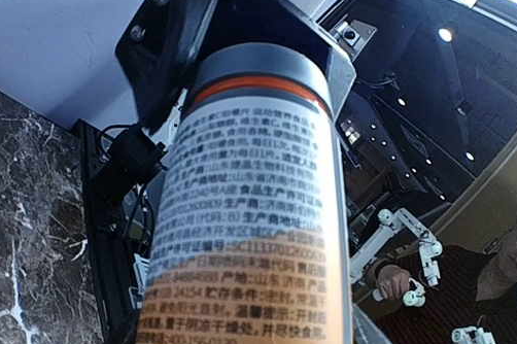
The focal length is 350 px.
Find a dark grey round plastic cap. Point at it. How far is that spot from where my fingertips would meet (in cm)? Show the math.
Where the fingertips would meet: at (244, 323), depth ≈ 9.2 cm
Dark grey round plastic cap: at (254, 58), depth ≈ 10.6 cm
Forward = object depth − fingertip depth = 10.6 − 9.2 = 1.4 cm
Right of the fingertips ≈ 0.3 cm
Down from the fingertips ≈ -7.8 cm
Straight-line distance = √(forward² + right² + down²) = √(1.4² + 0.3² + (-7.8)²) = 7.9 cm
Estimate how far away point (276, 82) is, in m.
0.099
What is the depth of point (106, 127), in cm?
76.8
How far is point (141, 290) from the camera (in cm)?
46.6
